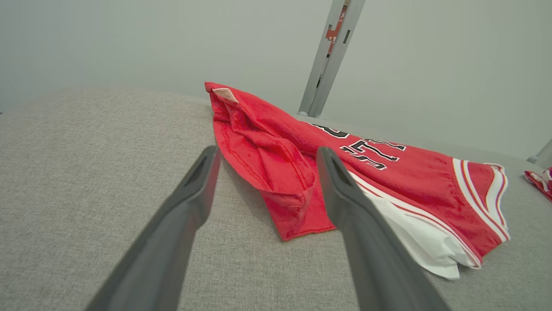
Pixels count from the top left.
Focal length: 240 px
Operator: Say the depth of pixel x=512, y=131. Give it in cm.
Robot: 88.3cm
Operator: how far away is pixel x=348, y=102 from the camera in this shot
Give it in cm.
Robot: 76.0cm
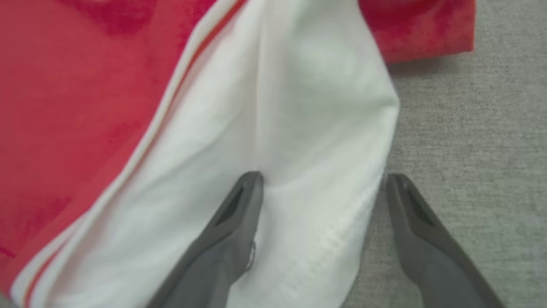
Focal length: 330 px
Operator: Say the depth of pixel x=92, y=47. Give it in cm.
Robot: 14.1cm
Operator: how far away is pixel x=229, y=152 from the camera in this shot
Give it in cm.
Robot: 9.7cm
